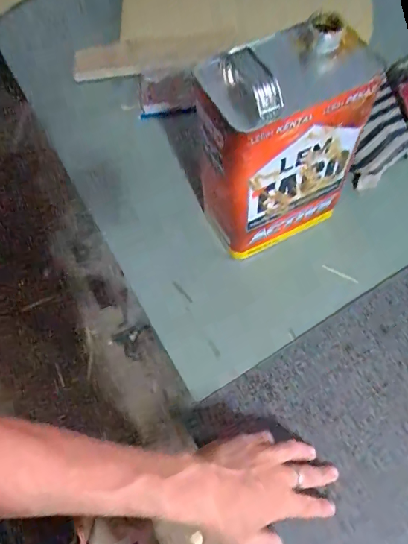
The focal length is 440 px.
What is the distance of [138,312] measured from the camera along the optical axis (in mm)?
1393

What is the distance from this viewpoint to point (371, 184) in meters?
0.634

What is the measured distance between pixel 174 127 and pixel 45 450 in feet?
1.857

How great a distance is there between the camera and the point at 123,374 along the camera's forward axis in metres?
1.423

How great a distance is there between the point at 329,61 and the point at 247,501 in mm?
429

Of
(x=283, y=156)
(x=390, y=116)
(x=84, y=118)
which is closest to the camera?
(x=283, y=156)

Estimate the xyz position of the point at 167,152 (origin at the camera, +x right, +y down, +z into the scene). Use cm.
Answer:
(-6.7, -21.7, 79.3)

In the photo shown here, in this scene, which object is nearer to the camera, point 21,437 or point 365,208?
point 21,437

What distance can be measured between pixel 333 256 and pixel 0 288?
0.590m

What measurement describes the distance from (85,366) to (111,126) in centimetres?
79.3

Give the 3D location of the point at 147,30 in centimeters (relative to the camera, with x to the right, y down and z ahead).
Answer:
(-9.7, -41.7, 75.5)

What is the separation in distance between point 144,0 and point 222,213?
1.310 ft

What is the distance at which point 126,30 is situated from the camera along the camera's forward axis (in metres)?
0.719

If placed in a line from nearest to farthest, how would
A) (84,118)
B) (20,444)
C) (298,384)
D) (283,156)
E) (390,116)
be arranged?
(20,444), (283,156), (298,384), (390,116), (84,118)

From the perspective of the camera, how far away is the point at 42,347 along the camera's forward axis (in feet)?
3.697

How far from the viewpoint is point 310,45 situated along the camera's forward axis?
0.421m

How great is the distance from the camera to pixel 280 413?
508mm

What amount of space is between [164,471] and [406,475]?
279 mm

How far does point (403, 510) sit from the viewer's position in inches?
18.19

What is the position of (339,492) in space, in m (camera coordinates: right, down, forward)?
(0.146, 0.237, 0.469)

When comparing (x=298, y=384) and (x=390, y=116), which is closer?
(x=298, y=384)

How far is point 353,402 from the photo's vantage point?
0.511 m

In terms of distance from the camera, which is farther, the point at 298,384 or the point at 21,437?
the point at 298,384
